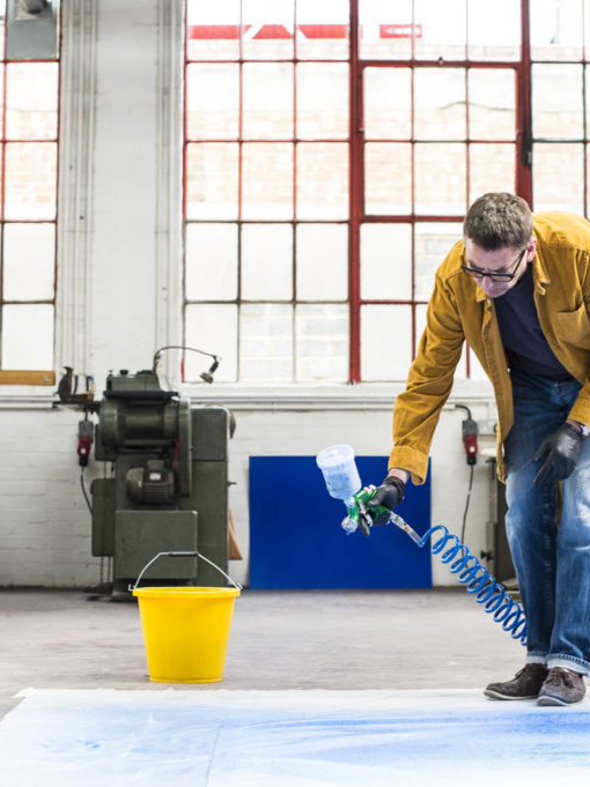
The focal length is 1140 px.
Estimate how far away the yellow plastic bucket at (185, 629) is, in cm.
295.5
